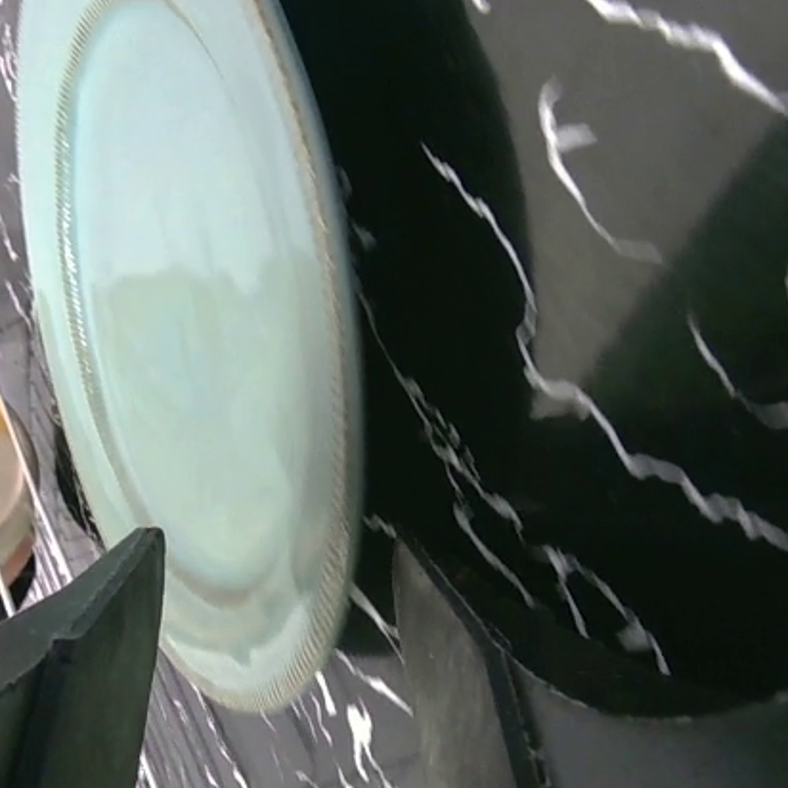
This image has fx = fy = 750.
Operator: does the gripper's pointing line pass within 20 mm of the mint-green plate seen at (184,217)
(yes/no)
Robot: no
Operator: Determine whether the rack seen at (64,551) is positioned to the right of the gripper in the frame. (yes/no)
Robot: no
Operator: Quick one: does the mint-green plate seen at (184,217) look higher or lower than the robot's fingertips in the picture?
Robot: The mint-green plate seen at (184,217) is higher in the picture.
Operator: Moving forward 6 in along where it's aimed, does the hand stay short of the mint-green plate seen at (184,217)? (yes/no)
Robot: no
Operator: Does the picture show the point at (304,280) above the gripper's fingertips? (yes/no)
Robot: Yes.
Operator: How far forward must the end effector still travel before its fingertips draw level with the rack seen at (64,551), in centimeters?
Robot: Something like 15 cm.
